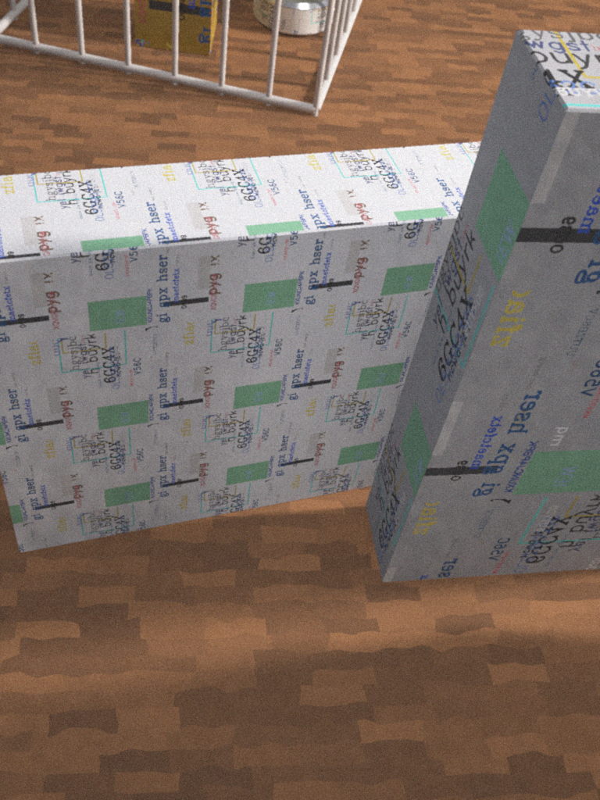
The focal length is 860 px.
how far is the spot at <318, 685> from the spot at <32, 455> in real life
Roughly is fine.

Roughly 18 centimeters.

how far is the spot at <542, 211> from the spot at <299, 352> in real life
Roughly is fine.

Roughly 15 centimeters.

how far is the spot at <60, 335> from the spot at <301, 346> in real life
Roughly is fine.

Roughly 11 centimeters.

